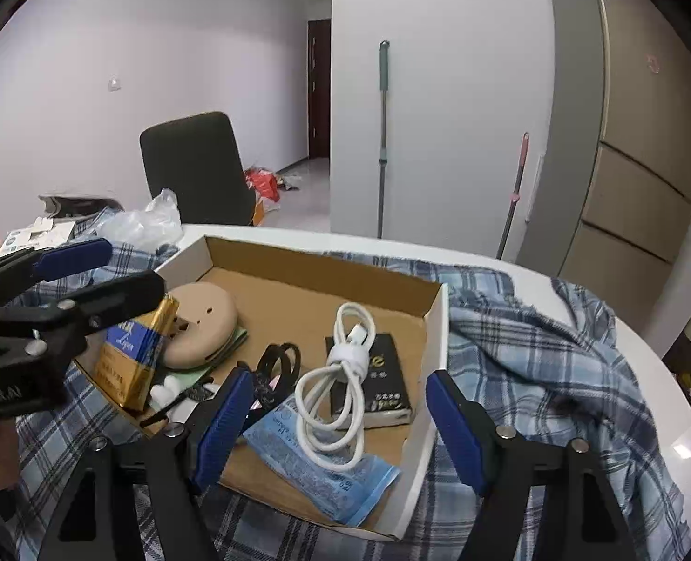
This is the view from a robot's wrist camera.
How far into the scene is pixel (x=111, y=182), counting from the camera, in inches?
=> Pixel (x=111, y=182) sits about 48.0in away.
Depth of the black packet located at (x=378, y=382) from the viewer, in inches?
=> Somewhere near 6.6in.
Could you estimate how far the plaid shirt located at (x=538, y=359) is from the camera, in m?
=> Maybe 0.176m.
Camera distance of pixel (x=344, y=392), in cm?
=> About 16.1cm from the camera.
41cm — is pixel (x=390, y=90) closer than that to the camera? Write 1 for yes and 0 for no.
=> 0
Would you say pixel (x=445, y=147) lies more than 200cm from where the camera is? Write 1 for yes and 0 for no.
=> 0
